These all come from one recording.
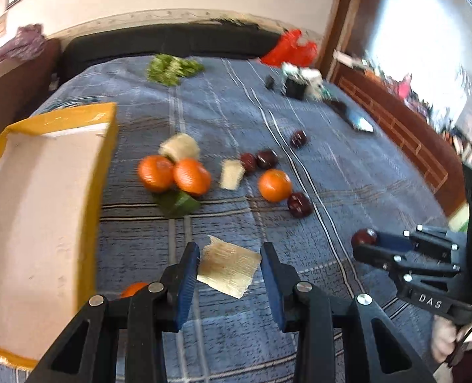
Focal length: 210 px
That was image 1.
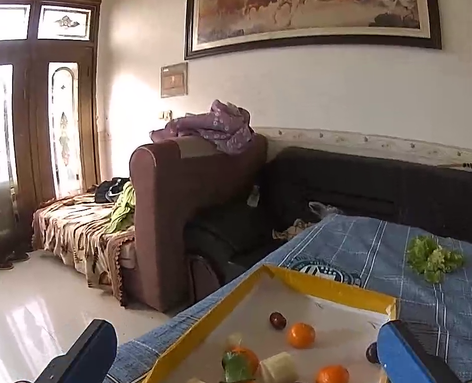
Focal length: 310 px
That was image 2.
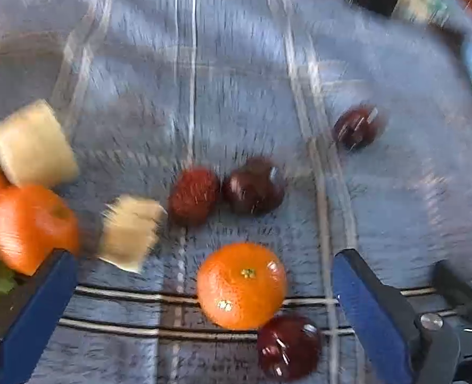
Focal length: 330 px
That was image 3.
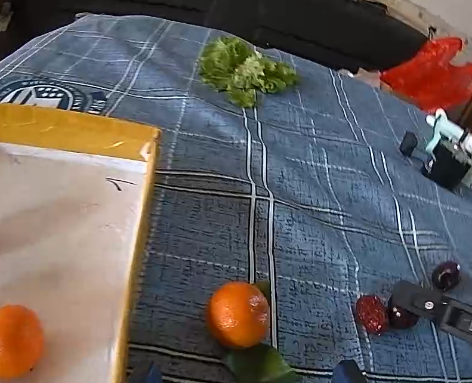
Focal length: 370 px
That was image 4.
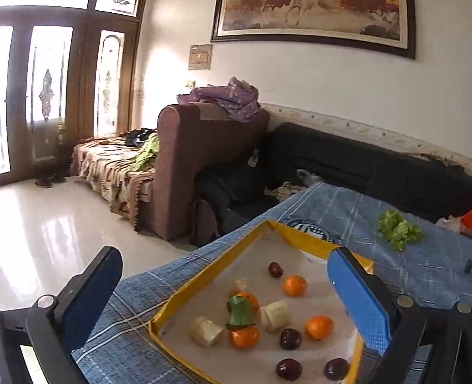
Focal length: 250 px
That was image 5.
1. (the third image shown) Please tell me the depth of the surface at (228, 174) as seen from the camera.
Maybe 17.2cm.
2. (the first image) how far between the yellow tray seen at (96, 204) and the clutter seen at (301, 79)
Around 46.9cm, point to point.
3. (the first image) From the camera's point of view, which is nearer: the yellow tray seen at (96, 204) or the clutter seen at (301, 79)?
The yellow tray, I think.
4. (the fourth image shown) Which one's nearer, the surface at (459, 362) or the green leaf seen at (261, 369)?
It looks like the green leaf seen at (261, 369) is nearer.
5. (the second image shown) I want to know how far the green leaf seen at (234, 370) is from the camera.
Looks like 27.8cm.
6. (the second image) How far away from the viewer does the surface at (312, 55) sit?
Looks like 188.4cm.
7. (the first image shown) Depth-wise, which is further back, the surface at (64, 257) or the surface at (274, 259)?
My answer is the surface at (64, 257).
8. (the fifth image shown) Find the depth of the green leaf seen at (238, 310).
26.4cm from the camera.
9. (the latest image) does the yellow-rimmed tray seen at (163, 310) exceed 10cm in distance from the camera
Yes
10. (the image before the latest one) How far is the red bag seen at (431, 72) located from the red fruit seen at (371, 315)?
They're about 114.7cm apart.
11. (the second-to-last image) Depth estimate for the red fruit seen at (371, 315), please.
Maybe 22.6cm.
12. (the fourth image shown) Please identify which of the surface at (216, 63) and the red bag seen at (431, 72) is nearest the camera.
The surface at (216, 63) is closer.
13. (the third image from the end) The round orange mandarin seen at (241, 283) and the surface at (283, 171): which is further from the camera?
the surface at (283, 171)
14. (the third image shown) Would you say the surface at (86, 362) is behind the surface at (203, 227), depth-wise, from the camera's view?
No
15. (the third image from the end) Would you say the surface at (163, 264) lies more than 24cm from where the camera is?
No
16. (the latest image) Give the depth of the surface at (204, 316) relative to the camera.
It's roughly 26.0cm from the lens.
